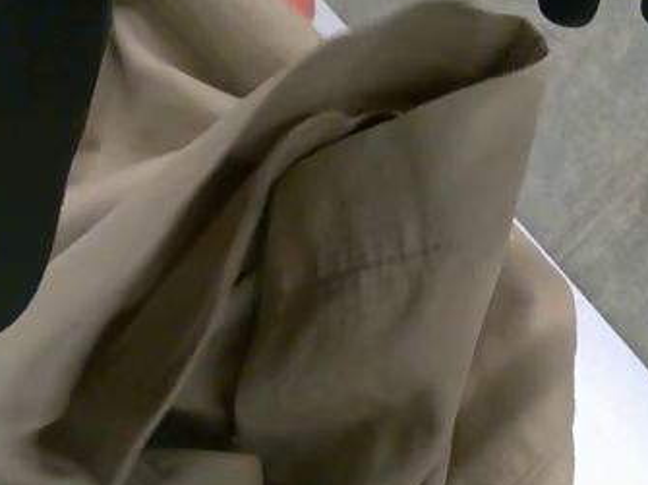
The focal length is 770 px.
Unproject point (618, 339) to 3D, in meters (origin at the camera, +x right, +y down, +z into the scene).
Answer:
(0.256, 0.084, 0.634)

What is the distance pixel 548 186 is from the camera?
2.297ft

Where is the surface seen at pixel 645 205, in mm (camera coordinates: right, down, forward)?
(279, -33, 636)

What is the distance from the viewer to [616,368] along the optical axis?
22.44 inches

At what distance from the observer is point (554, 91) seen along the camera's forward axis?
0.70 m

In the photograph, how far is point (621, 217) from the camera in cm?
65.0

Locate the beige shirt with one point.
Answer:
(324,412)

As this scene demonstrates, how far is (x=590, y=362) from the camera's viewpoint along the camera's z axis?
0.55 m

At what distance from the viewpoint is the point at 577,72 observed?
2.239 ft

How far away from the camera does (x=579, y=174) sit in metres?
0.68

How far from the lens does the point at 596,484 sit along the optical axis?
43.6 centimetres
